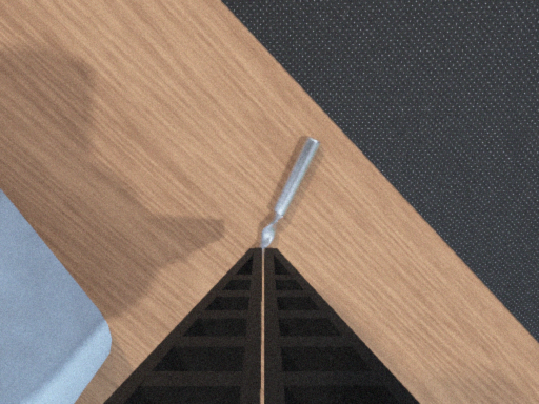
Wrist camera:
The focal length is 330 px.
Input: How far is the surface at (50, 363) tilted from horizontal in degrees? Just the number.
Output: 90
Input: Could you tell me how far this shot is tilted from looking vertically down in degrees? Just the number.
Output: 21
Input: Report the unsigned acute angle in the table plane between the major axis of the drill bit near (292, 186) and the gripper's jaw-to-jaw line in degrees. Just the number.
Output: 67
